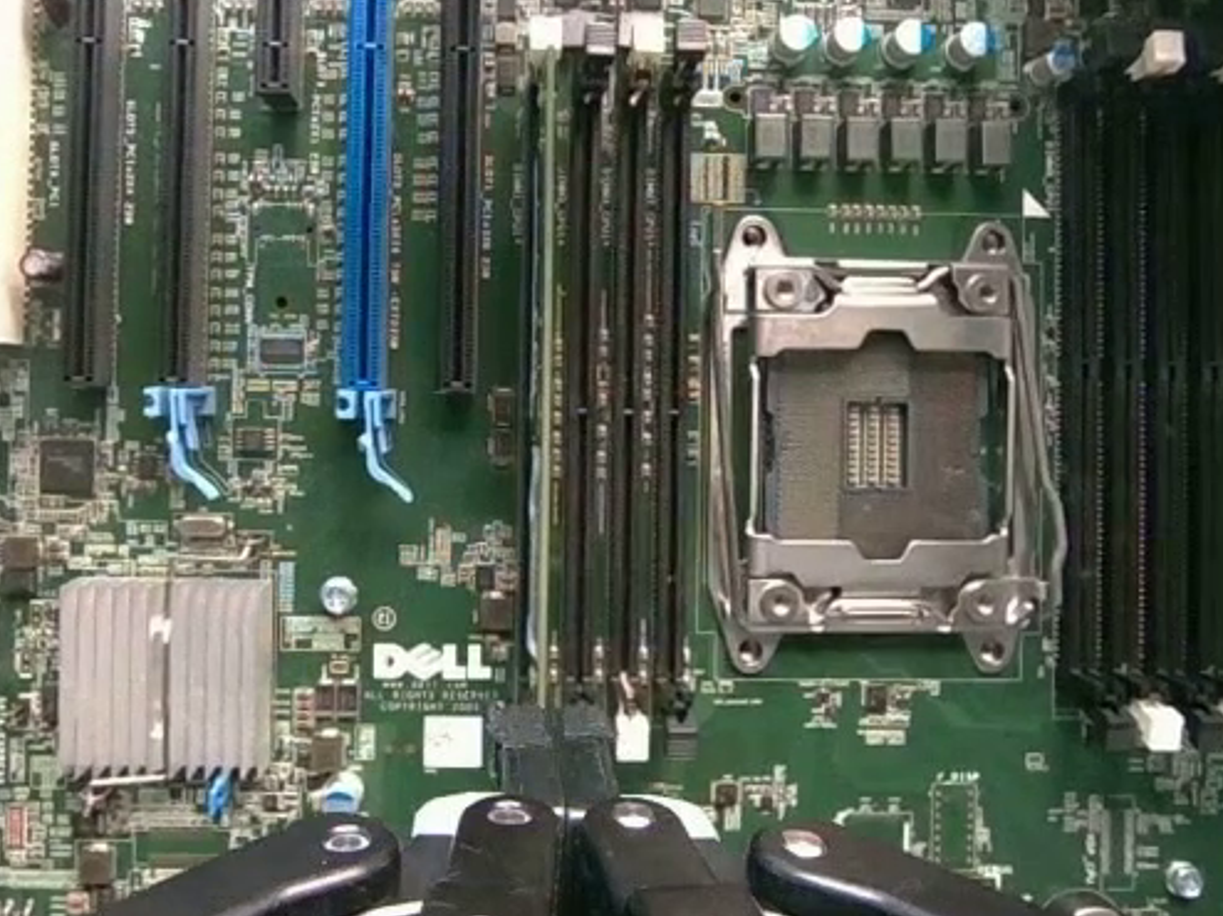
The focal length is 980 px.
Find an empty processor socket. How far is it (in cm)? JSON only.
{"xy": [877, 422], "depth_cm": 22.4}
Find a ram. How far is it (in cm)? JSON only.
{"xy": [543, 365], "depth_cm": 19.8}
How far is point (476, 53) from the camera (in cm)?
21.8
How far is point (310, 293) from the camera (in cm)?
22.3
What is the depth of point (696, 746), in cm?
22.3
